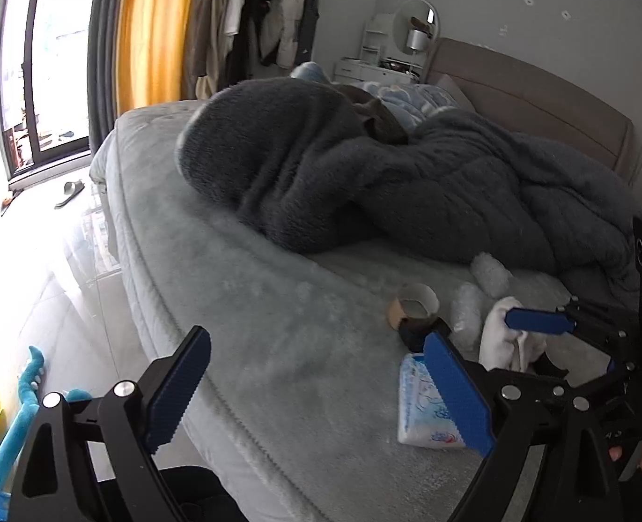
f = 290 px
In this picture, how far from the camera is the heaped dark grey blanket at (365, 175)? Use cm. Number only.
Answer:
26.1
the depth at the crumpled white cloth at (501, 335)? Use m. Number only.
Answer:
0.185
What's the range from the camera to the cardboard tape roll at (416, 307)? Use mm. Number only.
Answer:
276
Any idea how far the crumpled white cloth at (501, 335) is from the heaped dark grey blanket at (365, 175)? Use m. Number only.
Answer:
0.184
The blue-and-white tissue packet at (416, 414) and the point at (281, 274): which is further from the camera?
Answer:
point at (281, 274)
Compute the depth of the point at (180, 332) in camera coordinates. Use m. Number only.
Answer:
0.220
